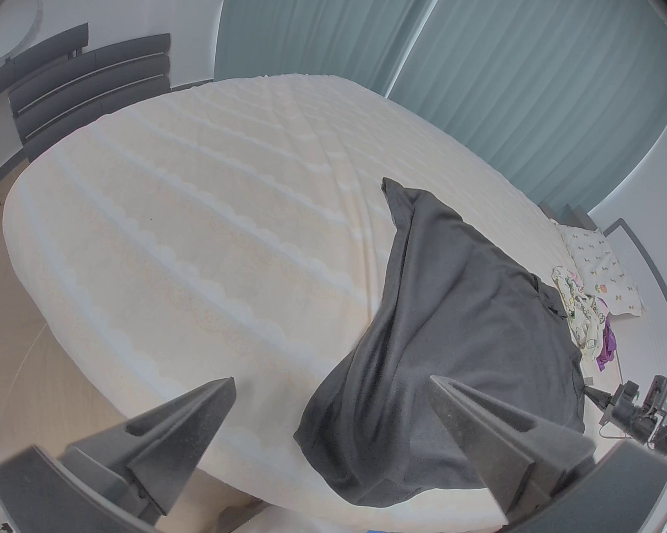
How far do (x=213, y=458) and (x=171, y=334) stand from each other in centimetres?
9.2

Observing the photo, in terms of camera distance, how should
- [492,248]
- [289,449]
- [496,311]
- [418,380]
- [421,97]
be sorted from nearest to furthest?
[289,449]
[418,380]
[496,311]
[492,248]
[421,97]

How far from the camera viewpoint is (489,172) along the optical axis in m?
0.836

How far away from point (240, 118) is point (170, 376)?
16.93 inches

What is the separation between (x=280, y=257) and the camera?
0.647 feet

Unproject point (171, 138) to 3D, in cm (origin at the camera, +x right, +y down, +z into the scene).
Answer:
(-24.5, -19.9, 24.7)

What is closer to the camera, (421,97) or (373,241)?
(373,241)

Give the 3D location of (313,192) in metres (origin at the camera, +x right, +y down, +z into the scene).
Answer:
(-0.025, -0.096, 0.268)

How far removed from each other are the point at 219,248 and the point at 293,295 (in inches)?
3.19

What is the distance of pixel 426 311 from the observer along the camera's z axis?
0.677ft

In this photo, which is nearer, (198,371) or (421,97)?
(198,371)

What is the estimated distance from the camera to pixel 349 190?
0.958 ft

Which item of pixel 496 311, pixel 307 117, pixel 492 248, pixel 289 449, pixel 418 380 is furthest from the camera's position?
pixel 307 117

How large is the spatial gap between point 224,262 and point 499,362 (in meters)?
0.328

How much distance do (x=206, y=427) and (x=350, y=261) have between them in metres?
0.186

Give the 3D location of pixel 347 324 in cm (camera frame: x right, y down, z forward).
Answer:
(1.2, 5.0, 18.1)

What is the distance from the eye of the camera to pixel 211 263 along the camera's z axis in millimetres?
169

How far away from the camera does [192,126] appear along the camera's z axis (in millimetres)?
282

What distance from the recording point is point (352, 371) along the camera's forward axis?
146mm

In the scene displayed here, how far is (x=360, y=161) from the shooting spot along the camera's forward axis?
36.6 centimetres

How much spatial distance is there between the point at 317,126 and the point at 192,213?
33.7cm

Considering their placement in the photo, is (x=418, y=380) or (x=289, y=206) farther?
(x=289, y=206)

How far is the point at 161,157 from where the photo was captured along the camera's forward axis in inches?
8.66
